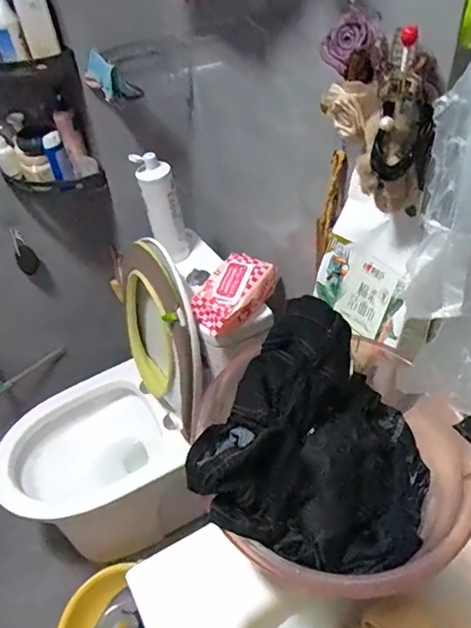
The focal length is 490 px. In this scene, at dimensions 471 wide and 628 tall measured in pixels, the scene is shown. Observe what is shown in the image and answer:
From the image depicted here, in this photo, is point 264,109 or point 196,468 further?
point 264,109

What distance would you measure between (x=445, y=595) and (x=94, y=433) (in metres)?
1.00

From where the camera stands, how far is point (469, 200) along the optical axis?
0.40m

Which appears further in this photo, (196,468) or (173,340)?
(173,340)

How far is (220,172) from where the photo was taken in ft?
3.61

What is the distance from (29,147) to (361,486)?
1.10m

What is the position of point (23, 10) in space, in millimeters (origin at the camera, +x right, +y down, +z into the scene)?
(-416, -597, 970)

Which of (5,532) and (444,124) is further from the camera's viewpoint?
(5,532)

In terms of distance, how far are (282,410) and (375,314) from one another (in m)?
0.24

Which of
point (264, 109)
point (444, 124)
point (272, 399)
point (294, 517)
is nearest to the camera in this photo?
point (444, 124)

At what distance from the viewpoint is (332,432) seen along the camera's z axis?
0.60m

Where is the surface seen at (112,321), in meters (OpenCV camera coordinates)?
(-0.504, 0.029, 2.018)

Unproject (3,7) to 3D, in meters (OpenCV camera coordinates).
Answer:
(-0.481, -0.637, 1.022)

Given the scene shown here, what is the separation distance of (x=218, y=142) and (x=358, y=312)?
0.54m

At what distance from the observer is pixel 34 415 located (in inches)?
50.66

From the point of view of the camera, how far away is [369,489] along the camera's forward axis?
584mm

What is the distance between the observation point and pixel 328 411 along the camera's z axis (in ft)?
2.01

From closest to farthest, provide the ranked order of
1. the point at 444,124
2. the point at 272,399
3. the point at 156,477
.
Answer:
1. the point at 444,124
2. the point at 272,399
3. the point at 156,477

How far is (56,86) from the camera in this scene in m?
1.15

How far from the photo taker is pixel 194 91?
3.603ft

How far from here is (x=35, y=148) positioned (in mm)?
1229

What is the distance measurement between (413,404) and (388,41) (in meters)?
0.49

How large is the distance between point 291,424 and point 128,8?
0.95m
